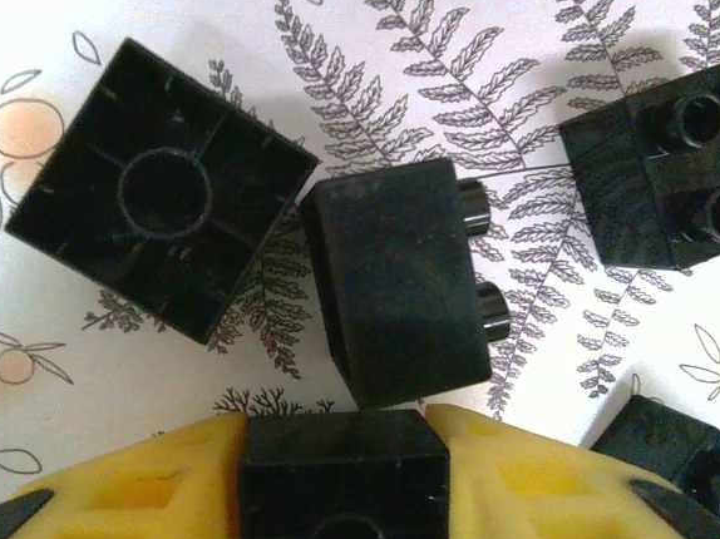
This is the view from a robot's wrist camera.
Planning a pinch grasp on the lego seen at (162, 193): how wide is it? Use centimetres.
Approximately 3.1cm.
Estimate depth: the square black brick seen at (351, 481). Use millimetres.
I'd estimate 71mm.
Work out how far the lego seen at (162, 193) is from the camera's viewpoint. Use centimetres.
The camera is 7.0cm from the lego seen at (162, 193).
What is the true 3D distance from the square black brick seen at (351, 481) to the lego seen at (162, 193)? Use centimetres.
About 5.0cm apart.
